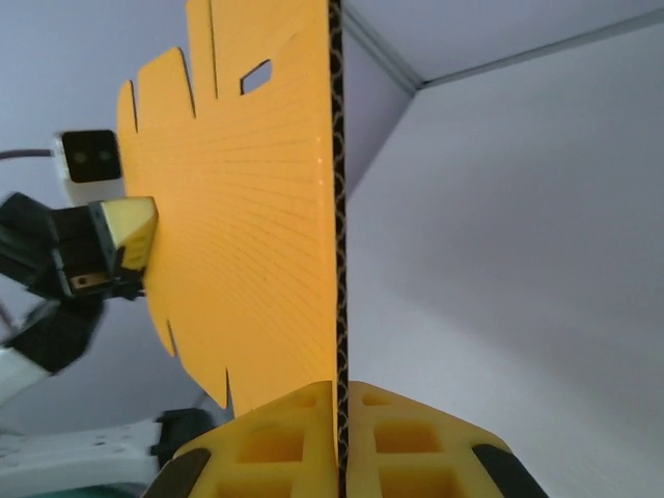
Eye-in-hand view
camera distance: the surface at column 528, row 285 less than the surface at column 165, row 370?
Yes

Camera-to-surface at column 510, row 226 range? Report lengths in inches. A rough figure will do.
18 inches

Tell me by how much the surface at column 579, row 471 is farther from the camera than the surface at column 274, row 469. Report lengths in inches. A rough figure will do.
9 inches

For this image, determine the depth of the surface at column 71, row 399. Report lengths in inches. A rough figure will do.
30 inches

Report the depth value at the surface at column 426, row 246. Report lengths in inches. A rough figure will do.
22 inches

